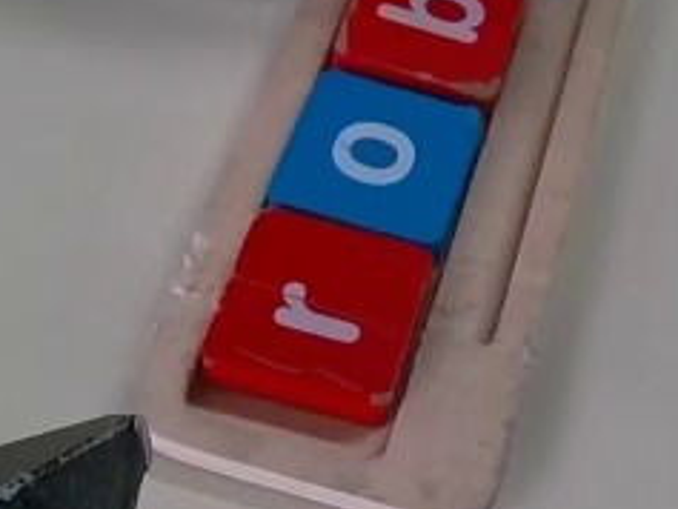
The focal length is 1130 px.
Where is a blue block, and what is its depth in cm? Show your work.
Location: (379, 155)
Edges: (292, 132), (468, 183)
Apparent size = √((468 − 292)² + (183 − 132)²) = 183 px
True size ≈ 3.2 cm
Depth = focal length × true size ÷ apparent size = 1130 × 3.2 ÷ 183 = 19.8 cm
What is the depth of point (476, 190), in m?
0.203
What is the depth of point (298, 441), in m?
0.177
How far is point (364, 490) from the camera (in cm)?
17.4
